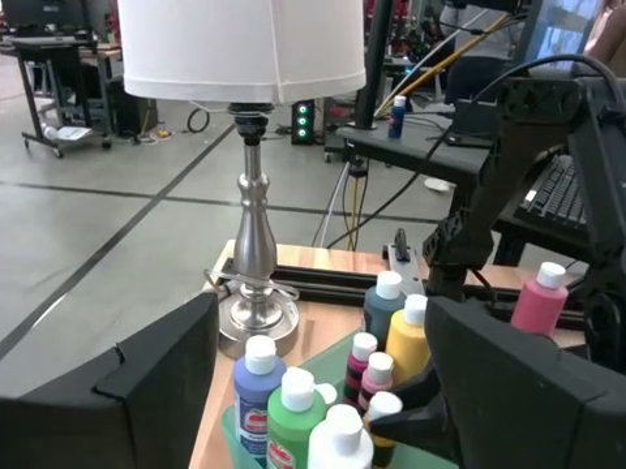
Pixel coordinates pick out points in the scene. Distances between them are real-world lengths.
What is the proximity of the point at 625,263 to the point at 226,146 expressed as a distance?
4016mm

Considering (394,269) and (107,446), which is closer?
(107,446)

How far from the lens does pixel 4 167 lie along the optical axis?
10.670 ft

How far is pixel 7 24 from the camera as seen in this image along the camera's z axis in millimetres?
2957

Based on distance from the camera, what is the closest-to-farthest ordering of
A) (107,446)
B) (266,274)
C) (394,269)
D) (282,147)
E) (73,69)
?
(107,446) < (266,274) < (394,269) < (73,69) < (282,147)

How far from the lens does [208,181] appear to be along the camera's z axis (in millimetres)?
3298

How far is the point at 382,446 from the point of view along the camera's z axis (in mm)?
385

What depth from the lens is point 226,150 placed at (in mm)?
3990

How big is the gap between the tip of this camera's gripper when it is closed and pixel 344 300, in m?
0.613

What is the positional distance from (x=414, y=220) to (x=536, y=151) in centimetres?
254.3

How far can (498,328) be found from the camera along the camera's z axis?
87 millimetres

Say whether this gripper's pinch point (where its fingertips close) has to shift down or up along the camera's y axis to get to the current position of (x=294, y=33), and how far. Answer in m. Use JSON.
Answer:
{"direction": "up", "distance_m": 0.186}

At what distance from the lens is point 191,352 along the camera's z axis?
8.2 centimetres

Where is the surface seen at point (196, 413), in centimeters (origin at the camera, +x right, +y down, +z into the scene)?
(-2.5, 3.8, 8.7)

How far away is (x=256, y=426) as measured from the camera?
38.3 centimetres

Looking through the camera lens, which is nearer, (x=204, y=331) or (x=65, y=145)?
(x=204, y=331)

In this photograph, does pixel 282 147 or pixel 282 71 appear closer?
pixel 282 71

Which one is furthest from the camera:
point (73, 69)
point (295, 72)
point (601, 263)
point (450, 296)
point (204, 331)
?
point (73, 69)

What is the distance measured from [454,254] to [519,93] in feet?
0.931

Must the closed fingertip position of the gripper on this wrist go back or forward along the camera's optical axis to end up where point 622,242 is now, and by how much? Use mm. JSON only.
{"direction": "forward", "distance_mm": 194}

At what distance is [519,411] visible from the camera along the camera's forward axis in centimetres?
7.3

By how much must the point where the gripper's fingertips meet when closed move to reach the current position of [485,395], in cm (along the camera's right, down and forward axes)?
(3.0, 1.1, -2.8)

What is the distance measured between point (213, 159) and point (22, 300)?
2143 mm

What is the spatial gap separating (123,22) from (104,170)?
11.086 ft

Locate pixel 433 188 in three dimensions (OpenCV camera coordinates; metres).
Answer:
(0.984, -0.381, 3.554)

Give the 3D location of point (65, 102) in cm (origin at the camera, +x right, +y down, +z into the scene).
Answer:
(-226.8, -121.4, 371.3)

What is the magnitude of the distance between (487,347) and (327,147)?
12.633 ft
